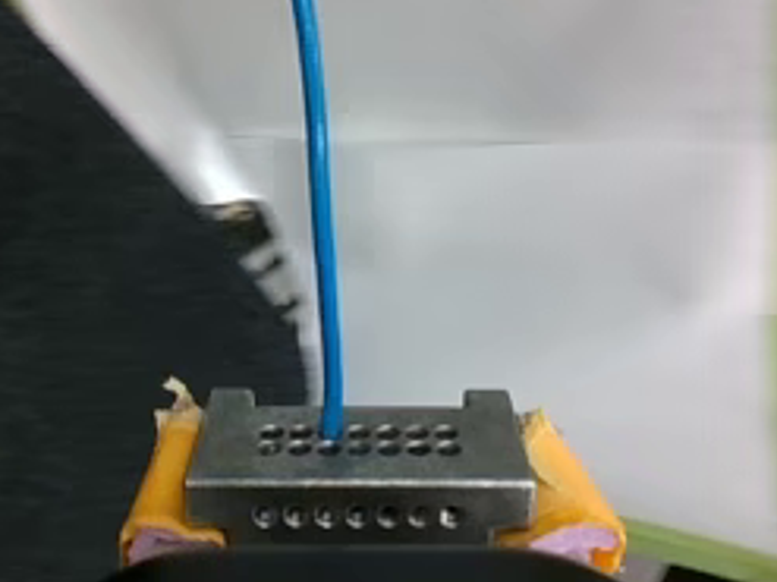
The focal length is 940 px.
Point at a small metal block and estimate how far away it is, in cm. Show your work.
Location: (423, 479)
Edges: (193, 467), (530, 467)
Span in pixels = 530 − 193 = 337 px
True span ≈ 4.0 cm
Distance from the camera = focal length × true span ÷ span in pixels = 940 × 4.0 ÷ 337 = 11.2 cm
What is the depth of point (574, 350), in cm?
39.5
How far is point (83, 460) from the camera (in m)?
0.46
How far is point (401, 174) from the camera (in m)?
0.41
